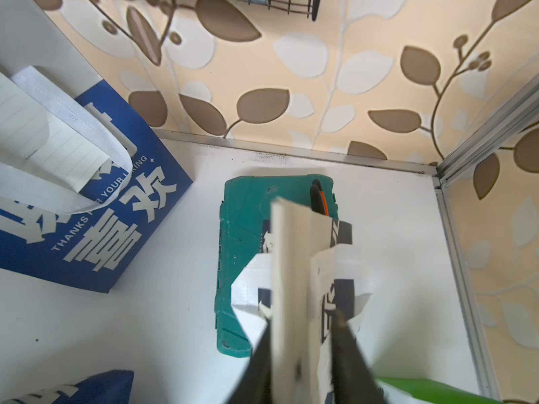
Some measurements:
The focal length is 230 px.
Need to align with the lined receipt seen at (52, 162): what's my horizontal and vertical correction? Use cm. Just the number. Use signs: + is right and up.
-25.7, +1.5
Camera distance of the white handle seen at (36, 188)? Use cm. Just the number.
22.3
left/right distance from the fingertips to the white handle seen at (36, 188)
Use cm. Just the number. Use signs: + is right.
-26.3
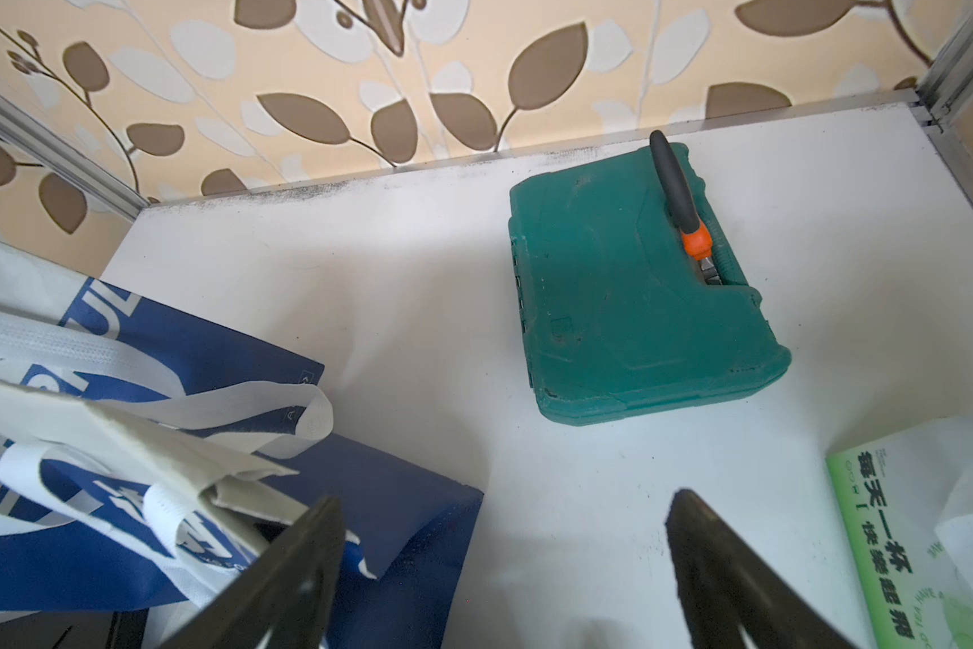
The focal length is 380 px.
Camera distance of the green case seen at (641, 341)? Use cm. Just the number.
29.8
left/right distance from the fingertips to the green case seen at (641, 341)
Use cm. Just the number. Count right as positive.
+11.0
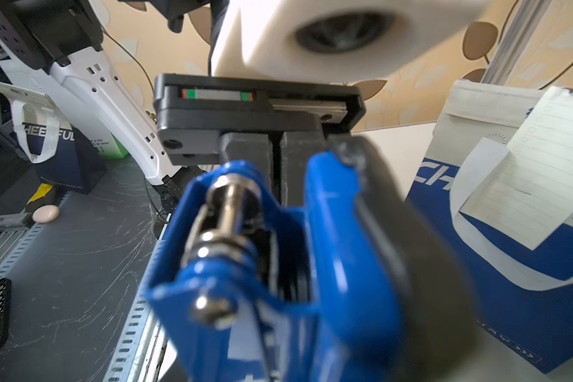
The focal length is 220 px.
Camera distance of the lined receipt slip seen at (522, 201)? Use cm. Just the number.
24.1
left/right distance from the fingertips to the lined receipt slip seen at (522, 201)
Use cm. Just the number. Use signs: + is right.
+28.1
